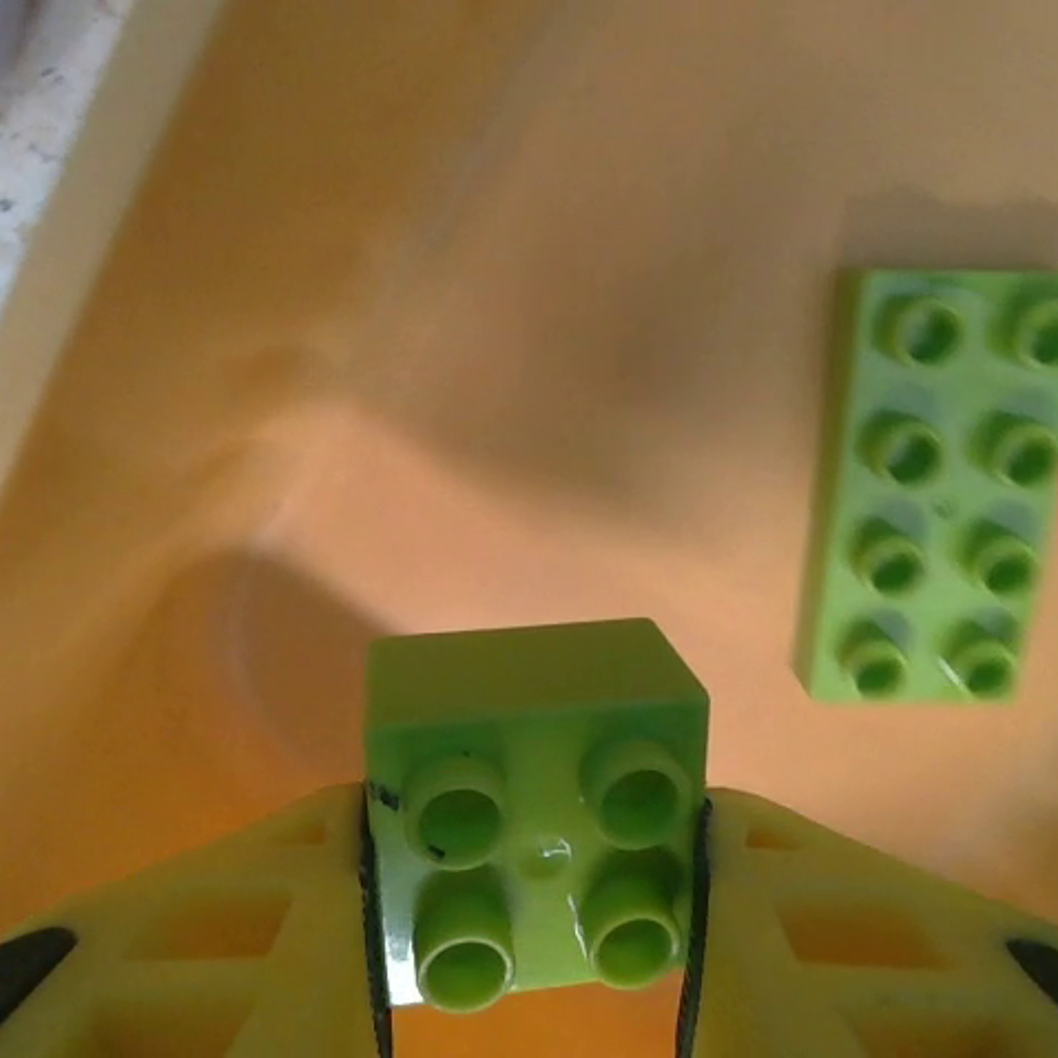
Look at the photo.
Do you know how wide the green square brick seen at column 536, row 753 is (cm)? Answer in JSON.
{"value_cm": 3}
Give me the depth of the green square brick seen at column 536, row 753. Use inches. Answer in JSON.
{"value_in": 3}
